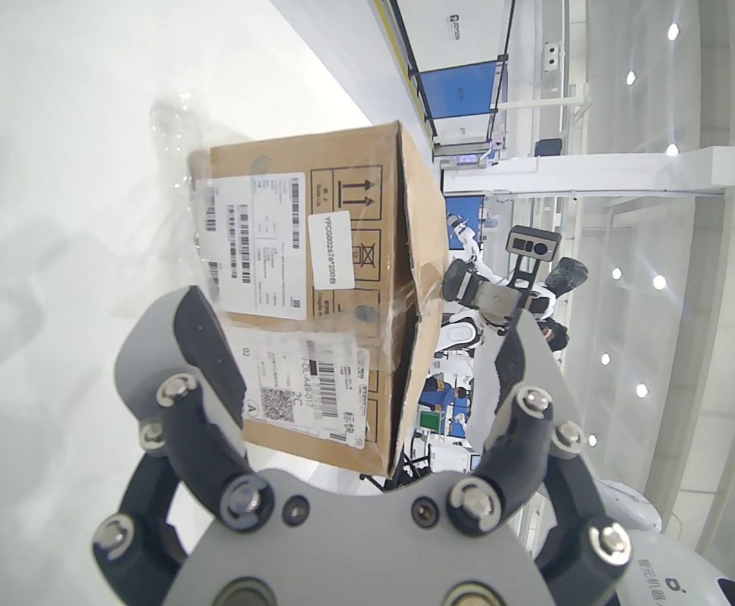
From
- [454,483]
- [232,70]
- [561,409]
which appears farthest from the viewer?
[232,70]

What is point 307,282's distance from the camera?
21.1 cm

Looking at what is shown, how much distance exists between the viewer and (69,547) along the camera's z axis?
161mm

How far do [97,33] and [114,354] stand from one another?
19.0 centimetres

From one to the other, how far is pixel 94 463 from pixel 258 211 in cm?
19.0

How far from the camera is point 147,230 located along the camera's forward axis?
0.198m

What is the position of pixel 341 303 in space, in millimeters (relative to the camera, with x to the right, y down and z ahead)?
(-17, 1, 207)

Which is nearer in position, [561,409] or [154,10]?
[561,409]

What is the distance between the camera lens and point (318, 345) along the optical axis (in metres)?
0.218

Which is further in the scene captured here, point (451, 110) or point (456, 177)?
point (456, 177)

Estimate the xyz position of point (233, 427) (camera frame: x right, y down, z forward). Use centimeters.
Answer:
(-3.8, 3.6, 8.7)

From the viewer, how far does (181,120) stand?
213 mm

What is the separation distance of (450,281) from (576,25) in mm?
7109

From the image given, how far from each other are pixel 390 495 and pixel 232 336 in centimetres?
21.0

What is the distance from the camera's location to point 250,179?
210mm

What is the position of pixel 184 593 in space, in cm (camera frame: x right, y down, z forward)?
(-3.0, 4.8, 4.7)

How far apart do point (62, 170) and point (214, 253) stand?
3.90 inches

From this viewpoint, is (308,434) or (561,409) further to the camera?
(308,434)

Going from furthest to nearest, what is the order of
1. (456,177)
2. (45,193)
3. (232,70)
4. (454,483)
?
(456,177), (232,70), (45,193), (454,483)

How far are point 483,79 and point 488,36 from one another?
2.574ft

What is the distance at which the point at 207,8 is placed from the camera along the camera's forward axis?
0.221 m

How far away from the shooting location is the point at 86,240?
0.537ft

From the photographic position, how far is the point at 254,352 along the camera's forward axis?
0.236 meters
